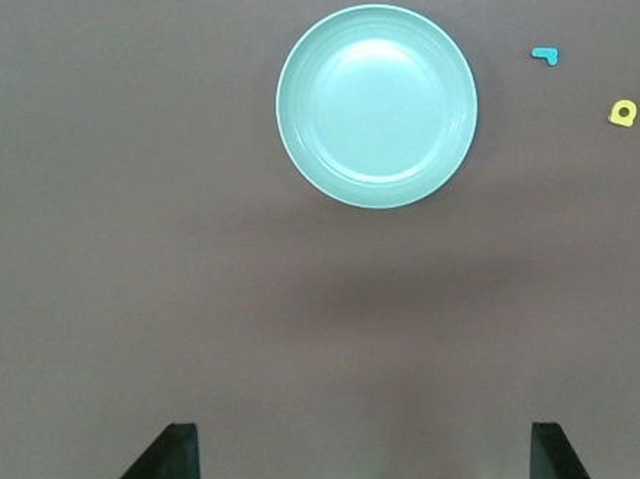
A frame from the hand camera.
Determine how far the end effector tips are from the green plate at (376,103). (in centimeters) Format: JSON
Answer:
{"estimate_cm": 44.3}
